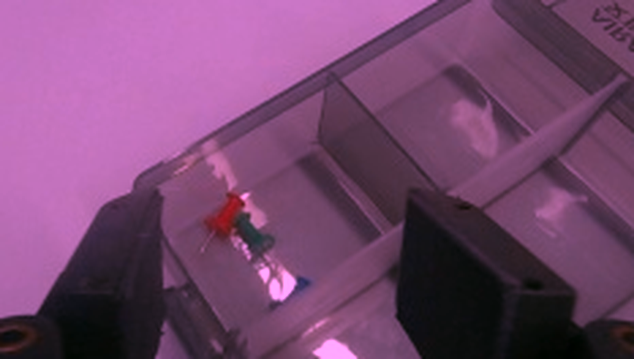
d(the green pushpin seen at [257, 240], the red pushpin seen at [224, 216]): 13 millimetres.
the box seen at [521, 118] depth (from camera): 217 millimetres.
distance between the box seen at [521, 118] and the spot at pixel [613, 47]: 40 millimetres.
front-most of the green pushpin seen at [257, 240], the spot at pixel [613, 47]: The green pushpin seen at [257, 240].
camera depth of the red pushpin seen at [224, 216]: 183 millimetres.
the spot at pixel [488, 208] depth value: 198 millimetres.
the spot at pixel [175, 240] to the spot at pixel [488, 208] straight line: 100 millimetres.
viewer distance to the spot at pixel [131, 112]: 204 millimetres.
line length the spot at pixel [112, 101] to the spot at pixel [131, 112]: 9 millimetres.
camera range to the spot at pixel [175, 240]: 182 millimetres.
